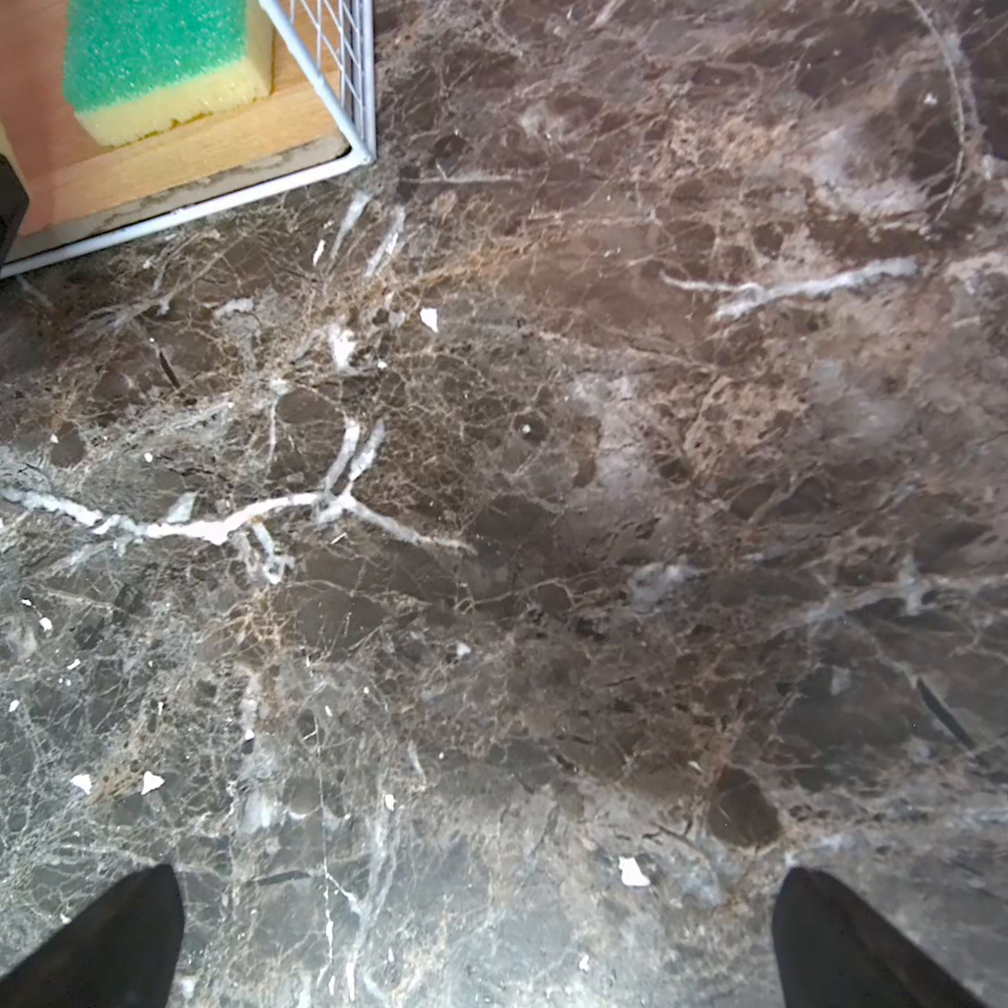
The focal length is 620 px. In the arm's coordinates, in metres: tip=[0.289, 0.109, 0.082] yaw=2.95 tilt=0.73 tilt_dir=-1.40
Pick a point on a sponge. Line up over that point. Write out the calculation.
Sponge: pixel (165, 50)
Where the gripper would land: (551, 818)
Error right in the image ≈ -0.109 m
Error up in the image ≈ 0.219 m
Image right, in the arm's axes = (cos(yaw), sin(yaw)) = (cos(2.95), sin(2.95)) = (-0.982, 0.190)
Image up, in the arm's axes = (-sin(yaw), cos(yaw)) = (-0.190, -0.982)
Move = error right × image right + error up × image up = -0.109 × (-0.982, 0.190) + 0.219 × (-0.190, -0.982) = (0.065, -0.236) m
Goal = tip + move = (0.289, 0.109) + (0.065, -0.236) = (0.354, -0.127) m
Distance to move = √(0.065² + (-0.236)²) = 0.245 m
Already lined up (within 0.02 m)? 0.245 ≥ 0.02, so no
